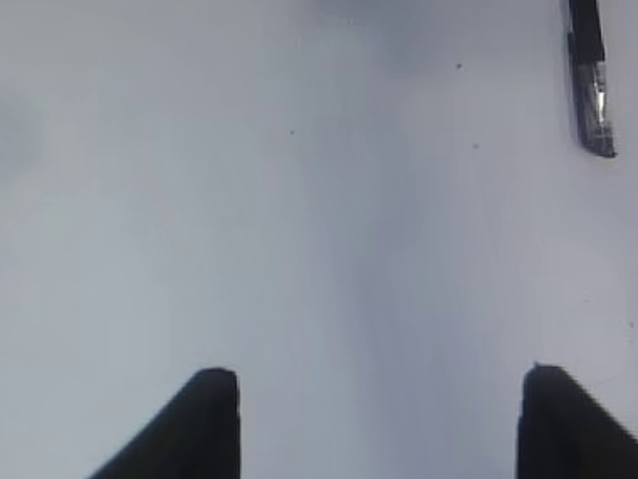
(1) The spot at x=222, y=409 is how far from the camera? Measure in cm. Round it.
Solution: I'd estimate 11 cm.
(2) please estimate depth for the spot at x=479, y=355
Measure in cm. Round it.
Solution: Maybe 33 cm.
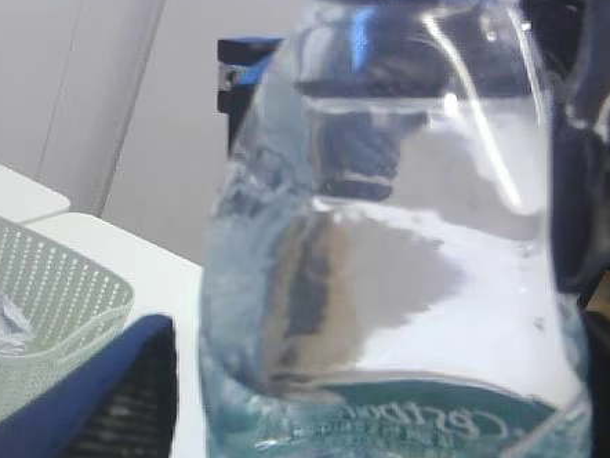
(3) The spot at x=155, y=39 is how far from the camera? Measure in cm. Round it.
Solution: I'd estimate 184 cm.
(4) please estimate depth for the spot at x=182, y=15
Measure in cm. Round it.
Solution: Maybe 179 cm.
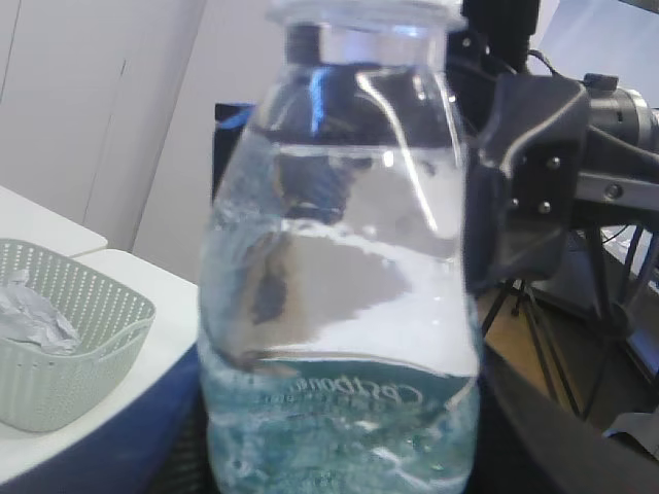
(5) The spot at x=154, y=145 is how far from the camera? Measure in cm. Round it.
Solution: I'd estimate 185 cm.
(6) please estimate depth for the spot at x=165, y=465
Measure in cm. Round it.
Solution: Maybe 7 cm.
